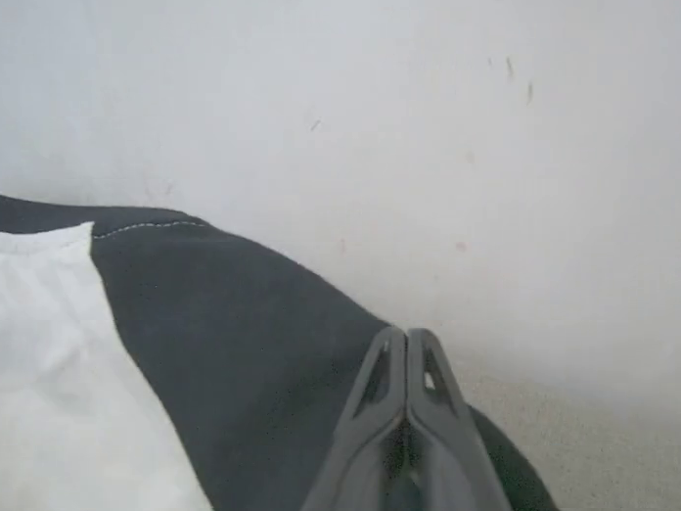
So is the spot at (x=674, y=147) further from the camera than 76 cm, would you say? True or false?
false
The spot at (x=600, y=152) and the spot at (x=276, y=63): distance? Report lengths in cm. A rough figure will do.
27 cm
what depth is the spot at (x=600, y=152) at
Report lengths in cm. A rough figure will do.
33 cm
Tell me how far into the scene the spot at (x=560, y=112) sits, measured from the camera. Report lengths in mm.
330 mm
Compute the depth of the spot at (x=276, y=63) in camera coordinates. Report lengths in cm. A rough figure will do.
43 cm
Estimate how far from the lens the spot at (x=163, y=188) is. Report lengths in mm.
613 mm
